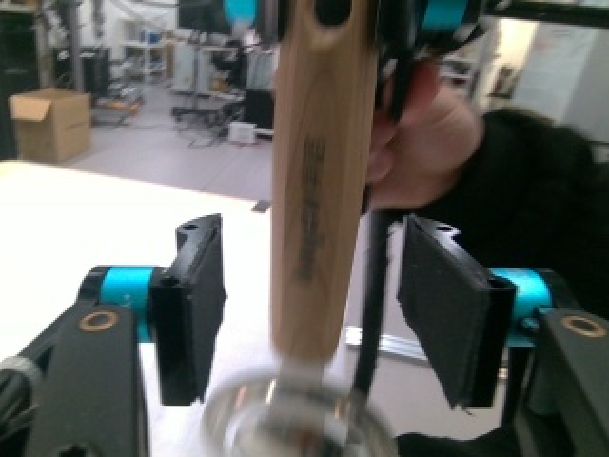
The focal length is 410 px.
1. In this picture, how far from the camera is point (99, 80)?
The depth is 3415 mm.
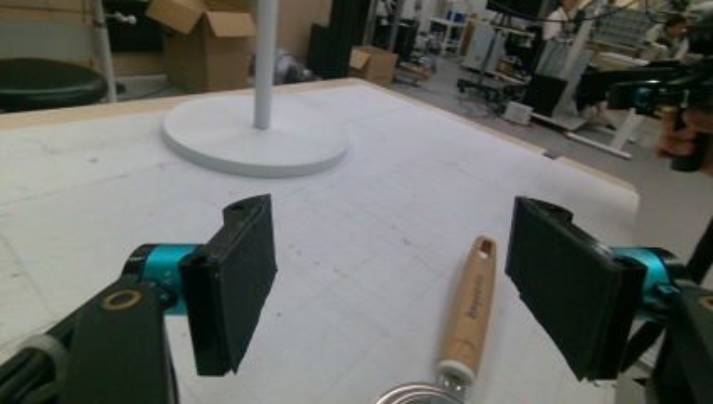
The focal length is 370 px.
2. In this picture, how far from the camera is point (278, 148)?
The depth is 384 mm.
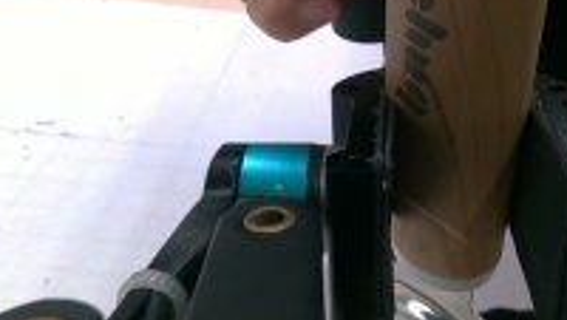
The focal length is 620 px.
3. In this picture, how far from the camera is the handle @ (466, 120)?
The depth is 86 mm.
